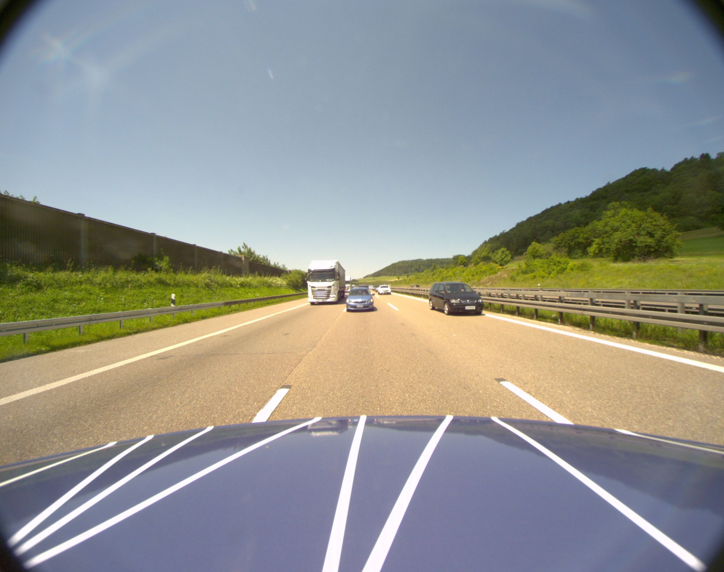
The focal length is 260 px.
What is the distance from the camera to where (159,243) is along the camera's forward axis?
64.7 feet

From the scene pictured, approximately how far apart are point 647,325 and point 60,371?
44.7ft

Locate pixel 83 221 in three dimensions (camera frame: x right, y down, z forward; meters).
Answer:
(-15.54, -3.57, 14.36)

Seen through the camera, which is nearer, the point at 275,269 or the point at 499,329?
the point at 499,329

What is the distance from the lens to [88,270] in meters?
14.1

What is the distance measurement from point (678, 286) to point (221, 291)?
4147cm

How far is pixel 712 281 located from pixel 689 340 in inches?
1041

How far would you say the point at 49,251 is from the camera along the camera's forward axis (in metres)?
12.7

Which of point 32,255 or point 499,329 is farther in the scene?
point 32,255

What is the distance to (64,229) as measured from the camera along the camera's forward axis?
1340cm

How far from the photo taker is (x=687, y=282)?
22754 millimetres

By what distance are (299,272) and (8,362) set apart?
5301 centimetres

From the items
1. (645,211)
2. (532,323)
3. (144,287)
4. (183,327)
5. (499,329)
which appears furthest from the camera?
(645,211)

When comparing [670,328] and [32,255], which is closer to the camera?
[670,328]

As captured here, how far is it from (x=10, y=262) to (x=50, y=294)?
280 cm

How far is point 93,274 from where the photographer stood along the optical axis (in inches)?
531

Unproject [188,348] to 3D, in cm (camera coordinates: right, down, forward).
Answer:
(-497, 181, 733)

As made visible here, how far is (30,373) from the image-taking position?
549cm

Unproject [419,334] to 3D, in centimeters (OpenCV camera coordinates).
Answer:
(189, 160, 844)

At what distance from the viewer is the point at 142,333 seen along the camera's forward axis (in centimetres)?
970

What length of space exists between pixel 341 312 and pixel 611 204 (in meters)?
74.9

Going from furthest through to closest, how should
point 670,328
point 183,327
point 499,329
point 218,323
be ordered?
point 218,323
point 183,327
point 499,329
point 670,328

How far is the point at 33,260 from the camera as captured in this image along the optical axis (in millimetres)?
12044
